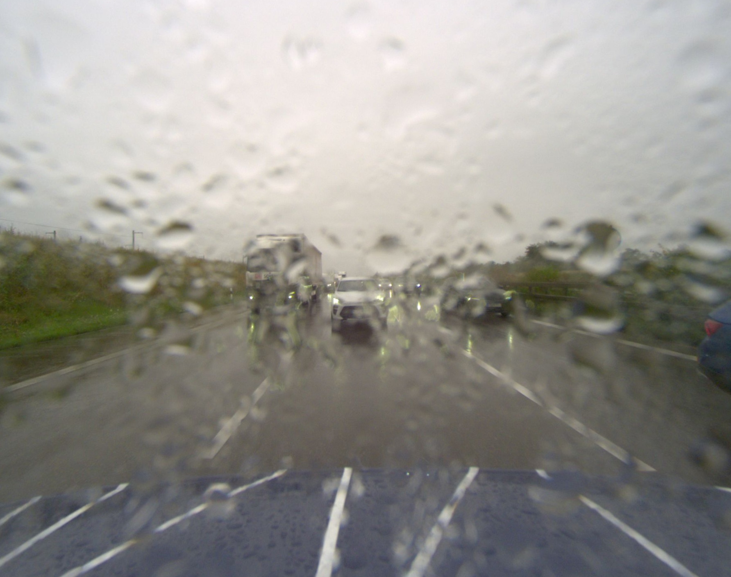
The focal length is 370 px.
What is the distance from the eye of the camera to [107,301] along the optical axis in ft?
60.4

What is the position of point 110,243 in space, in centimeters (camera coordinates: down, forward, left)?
(-316, 2540, 1804)

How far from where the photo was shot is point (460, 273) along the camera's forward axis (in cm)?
2983

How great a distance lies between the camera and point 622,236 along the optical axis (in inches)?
490

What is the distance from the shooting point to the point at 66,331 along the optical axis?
38.1 feet

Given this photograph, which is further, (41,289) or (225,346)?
(41,289)

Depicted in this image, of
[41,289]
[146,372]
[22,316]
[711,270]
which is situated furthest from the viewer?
[41,289]

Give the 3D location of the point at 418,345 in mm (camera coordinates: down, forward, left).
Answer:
(1360, 8989, -1215)

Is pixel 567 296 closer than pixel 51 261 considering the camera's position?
Yes

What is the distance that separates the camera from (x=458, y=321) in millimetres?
13524

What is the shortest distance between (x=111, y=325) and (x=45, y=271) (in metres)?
6.23

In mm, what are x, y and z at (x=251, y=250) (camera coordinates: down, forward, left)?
(-1831, 17561, 5498)

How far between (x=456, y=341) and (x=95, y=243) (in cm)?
2888

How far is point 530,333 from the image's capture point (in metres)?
10.6

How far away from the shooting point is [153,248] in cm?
3133

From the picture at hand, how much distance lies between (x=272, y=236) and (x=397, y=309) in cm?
781

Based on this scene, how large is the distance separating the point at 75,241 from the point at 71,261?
270 centimetres

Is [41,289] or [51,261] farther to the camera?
[51,261]

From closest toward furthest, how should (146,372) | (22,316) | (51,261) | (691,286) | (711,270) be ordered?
(146,372), (711,270), (691,286), (22,316), (51,261)

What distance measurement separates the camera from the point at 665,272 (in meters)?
9.00

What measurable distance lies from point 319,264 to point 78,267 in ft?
51.0

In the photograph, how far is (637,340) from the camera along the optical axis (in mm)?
9098

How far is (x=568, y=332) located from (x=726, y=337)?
27.8 feet
